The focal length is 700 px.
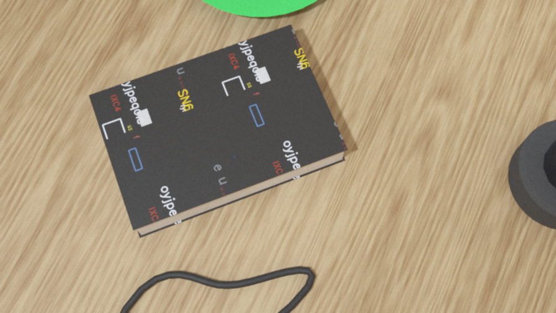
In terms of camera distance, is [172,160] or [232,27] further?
[232,27]

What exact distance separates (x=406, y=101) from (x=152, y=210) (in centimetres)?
22.5

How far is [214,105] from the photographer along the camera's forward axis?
55.7 cm

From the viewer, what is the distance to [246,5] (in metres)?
0.603

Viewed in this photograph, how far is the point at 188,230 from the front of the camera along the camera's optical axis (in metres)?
0.550

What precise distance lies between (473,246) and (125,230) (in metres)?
0.271

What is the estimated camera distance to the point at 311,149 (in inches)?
21.41

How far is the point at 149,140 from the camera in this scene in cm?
54.8

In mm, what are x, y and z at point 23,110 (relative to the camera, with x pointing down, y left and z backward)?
(-38, 212, -586)

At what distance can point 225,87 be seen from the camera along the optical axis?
56.3cm

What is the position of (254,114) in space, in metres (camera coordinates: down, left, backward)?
(-0.033, 0.019, -0.554)

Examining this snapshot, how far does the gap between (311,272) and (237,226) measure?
6.8 centimetres

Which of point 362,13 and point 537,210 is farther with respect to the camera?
point 362,13

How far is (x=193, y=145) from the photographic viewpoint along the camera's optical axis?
0.546 metres

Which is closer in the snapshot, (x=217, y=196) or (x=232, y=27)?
(x=217, y=196)

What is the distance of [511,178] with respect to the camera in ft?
1.802

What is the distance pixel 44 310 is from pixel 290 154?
0.219m

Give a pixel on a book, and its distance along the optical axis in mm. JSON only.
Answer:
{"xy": [216, 130], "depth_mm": 550}
